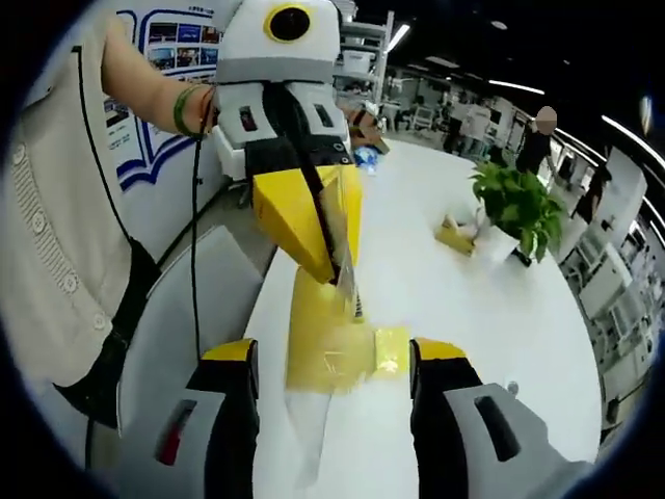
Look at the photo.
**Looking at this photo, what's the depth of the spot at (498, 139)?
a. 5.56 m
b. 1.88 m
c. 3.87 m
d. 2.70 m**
c

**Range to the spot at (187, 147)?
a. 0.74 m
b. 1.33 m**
b

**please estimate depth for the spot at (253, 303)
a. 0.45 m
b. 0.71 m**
a

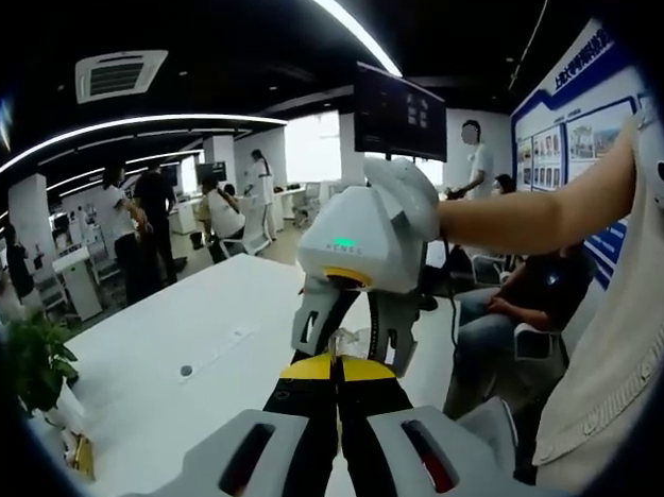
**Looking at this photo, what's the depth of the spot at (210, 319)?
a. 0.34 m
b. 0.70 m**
b

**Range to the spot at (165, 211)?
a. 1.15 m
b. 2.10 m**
b

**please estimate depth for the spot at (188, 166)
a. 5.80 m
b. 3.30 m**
a

